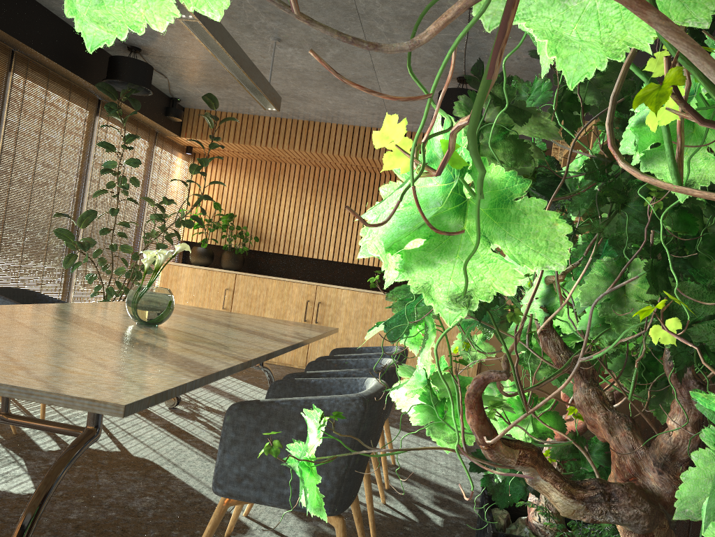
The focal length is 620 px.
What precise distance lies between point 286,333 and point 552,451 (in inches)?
138

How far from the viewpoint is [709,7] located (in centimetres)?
26

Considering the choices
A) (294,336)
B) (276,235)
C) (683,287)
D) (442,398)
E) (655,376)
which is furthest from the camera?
(276,235)

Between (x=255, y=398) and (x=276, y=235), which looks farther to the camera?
(x=276, y=235)

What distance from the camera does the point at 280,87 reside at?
7.25 metres

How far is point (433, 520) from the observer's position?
3786 millimetres

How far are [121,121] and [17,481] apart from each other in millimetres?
4982

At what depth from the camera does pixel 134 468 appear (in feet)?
13.0

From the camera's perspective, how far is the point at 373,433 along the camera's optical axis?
2666 mm

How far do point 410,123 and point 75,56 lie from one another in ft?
13.0

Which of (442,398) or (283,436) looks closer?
(442,398)

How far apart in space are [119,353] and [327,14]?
3.46 metres

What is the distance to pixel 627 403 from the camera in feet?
7.19

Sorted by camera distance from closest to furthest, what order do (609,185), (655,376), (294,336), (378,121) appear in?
1. (609,185)
2. (655,376)
3. (294,336)
4. (378,121)

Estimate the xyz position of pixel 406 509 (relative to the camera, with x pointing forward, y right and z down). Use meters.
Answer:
(3.91, 0.31, 1.52)

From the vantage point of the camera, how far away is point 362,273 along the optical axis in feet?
32.1

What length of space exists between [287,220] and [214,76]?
3035mm

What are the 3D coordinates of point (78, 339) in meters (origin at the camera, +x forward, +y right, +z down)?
(2.94, -1.33, 0.34)

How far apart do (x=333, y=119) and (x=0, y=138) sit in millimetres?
4040

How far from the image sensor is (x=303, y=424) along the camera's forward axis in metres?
2.51

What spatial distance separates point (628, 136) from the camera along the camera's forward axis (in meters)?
0.42

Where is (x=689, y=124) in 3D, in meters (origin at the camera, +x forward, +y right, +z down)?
(0.42, 0.22, -0.10)

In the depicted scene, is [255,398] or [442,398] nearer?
[442,398]
